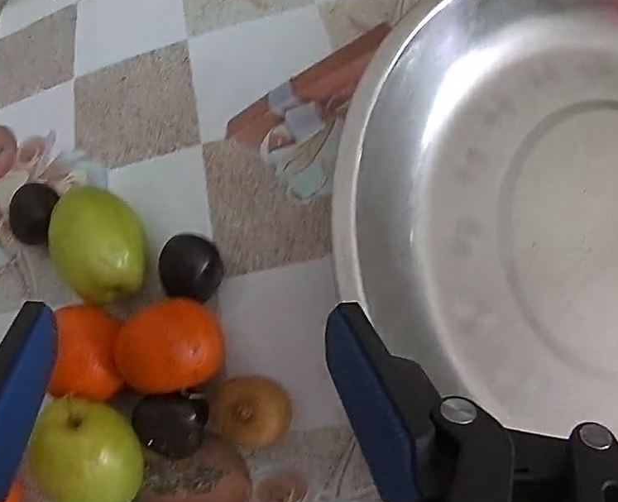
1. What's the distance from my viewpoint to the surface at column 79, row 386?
162 millimeters
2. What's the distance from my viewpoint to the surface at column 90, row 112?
233 millimeters
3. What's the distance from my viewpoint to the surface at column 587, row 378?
163 millimeters
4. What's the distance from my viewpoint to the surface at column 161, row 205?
211 millimeters
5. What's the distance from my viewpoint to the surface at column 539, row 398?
164 millimeters
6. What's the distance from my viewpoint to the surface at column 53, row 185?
224 millimeters
